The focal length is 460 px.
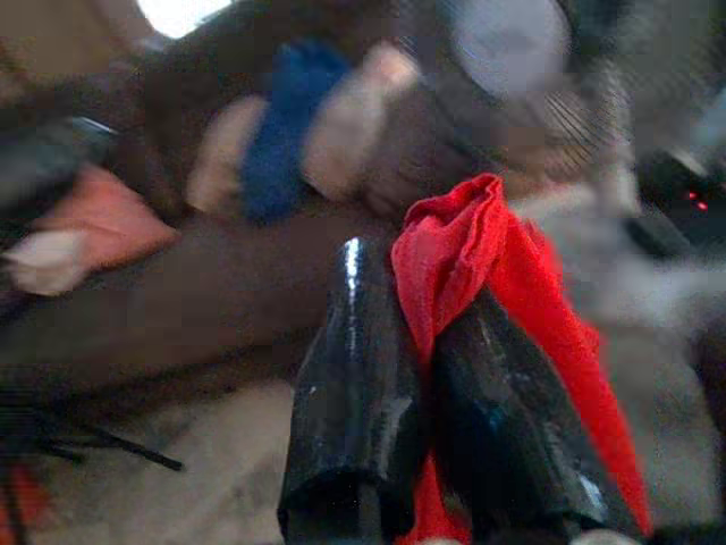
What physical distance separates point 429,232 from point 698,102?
0.456 m

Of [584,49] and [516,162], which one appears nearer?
[584,49]

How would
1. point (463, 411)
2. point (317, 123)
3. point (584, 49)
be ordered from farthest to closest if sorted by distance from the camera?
point (317, 123)
point (584, 49)
point (463, 411)

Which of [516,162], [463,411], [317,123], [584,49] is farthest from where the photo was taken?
[317,123]

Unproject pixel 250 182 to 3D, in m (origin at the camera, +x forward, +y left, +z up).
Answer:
(0.970, 0.243, 0.179)

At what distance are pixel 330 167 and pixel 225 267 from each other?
32.5cm

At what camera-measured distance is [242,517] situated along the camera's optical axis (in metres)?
1.036

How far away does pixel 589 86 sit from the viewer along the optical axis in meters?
0.404

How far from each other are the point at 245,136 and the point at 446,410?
1.033 m

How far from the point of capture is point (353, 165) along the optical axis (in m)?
0.906

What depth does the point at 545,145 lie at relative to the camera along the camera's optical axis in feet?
1.613

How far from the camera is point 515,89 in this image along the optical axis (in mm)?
428

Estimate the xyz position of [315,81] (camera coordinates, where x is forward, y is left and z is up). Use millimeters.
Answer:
(886, 94, 360)

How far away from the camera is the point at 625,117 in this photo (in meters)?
0.429

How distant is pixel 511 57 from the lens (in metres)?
0.415

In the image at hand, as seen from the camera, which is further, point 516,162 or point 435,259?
point 516,162

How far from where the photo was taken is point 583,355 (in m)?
0.090

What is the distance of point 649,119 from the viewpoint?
424 mm

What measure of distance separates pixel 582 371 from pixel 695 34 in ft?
1.407

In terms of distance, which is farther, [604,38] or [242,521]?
[242,521]

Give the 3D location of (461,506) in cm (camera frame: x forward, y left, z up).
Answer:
(6.1, -1.3, -3.2)

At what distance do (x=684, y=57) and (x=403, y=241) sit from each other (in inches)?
17.47

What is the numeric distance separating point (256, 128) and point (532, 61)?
664mm
